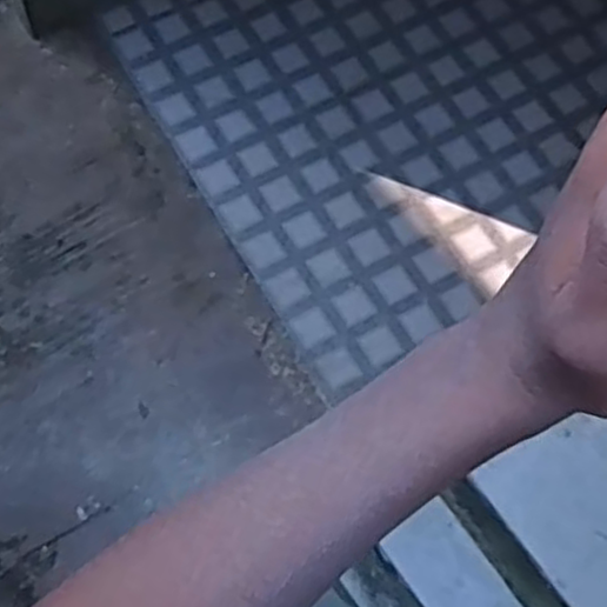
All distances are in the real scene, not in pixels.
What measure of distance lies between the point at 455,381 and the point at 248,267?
1480 mm

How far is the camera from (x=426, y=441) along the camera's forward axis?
0.263 meters

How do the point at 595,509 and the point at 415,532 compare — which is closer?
the point at 595,509

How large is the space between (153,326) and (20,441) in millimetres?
347

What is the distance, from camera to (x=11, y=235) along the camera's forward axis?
1.740 m

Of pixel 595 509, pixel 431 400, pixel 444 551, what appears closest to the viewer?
pixel 431 400

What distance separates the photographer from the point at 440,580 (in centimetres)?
71.5

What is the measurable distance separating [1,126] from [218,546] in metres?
1.764

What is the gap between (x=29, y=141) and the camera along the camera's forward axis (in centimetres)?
183.1

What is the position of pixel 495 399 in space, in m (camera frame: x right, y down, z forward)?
(0.059, 0.030, 0.261)

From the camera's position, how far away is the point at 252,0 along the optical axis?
2026 millimetres

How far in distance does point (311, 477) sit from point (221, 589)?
47 mm

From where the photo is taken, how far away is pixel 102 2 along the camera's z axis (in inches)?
79.63

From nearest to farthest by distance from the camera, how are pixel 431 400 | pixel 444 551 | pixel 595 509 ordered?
pixel 431 400
pixel 595 509
pixel 444 551

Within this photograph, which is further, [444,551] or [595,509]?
[444,551]

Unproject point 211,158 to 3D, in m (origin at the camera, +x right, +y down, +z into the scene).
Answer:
(-0.204, -0.314, 1.842)

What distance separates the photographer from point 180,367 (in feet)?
5.453

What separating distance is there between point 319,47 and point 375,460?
1.832 m

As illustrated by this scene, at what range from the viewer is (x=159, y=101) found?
73.96 inches

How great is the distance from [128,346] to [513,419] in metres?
1.469

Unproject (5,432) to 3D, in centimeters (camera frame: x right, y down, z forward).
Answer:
(-57.5, 24.8, 155.9)

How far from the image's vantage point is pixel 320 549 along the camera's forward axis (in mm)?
263
